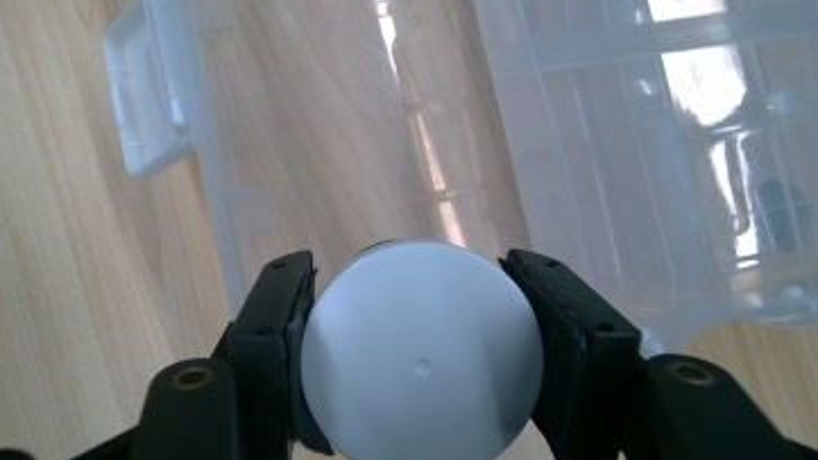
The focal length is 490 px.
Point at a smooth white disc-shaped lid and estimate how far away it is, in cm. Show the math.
Position in the image: (424, 347)
Edges: (302, 360), (540, 360)
Apparent size = 540 - 302 = 238 px
True size ~ 3.6 cm
Distance from the camera = focal length * true size / apparent size = 490 * 3.6 / 238 = 7.4 cm
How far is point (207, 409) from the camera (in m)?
0.06
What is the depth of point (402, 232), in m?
0.29
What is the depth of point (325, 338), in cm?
7.4
